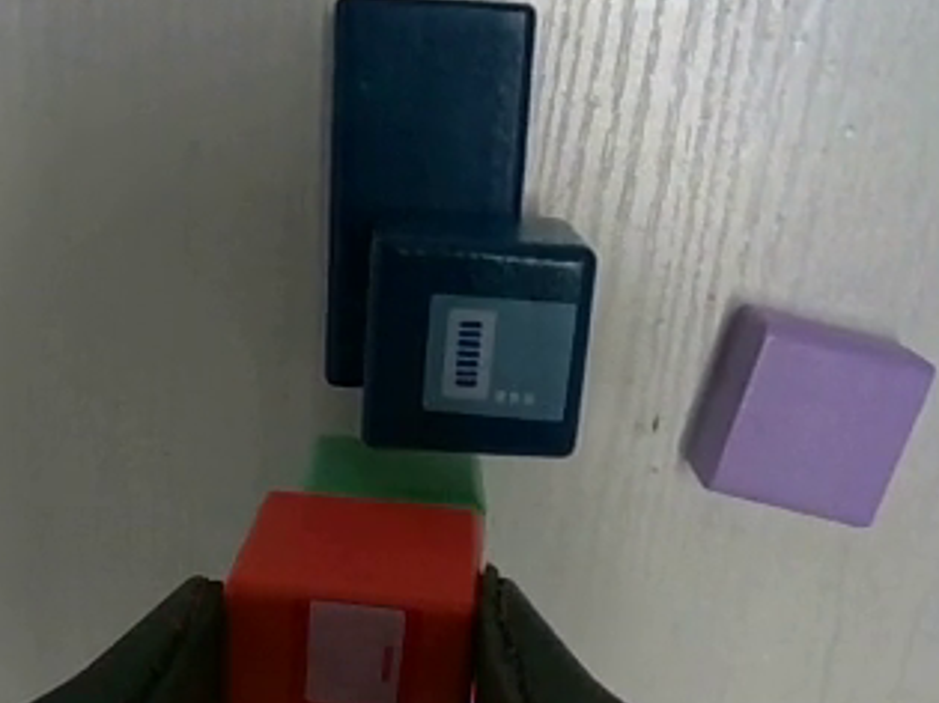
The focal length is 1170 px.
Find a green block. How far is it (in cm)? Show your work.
Location: (344, 469)
Endpoints: (310, 462), (482, 483)
Size in the image = sqrt((482 - 310)**2 + (483 - 462)**2) = 173 px
Physical size ~ 2.9 cm
Distance = focal length * physical size / size in the image = 1170 * 2.9 / 173 = 19.6 cm
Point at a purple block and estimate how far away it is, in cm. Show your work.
Location: (812, 403)
Endpoints: (709, 384), (901, 448)
Size in the image = sqrt((901 - 709)**2 + (448 - 384)**2) = 202 px
Physical size ~ 3.3 cm
Distance = focal length * physical size / size in the image = 1170 * 3.3 / 202 = 19.1 cm
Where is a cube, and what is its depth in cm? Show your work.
Location: (475, 320)
Endpoints: (470, 452), (486, 235)
Size in the image = sqrt((486 - 470)**2 + (452 - 235)**2) = 218 px
Physical size ~ 2.9 cm
Distance = focal length * physical size / size in the image = 1170 * 2.9 / 218 = 15.6 cm
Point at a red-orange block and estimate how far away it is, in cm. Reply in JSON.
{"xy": [350, 591], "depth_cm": 13.5}
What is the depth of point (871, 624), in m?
0.22
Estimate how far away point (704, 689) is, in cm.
22.4
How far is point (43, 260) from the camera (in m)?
0.20
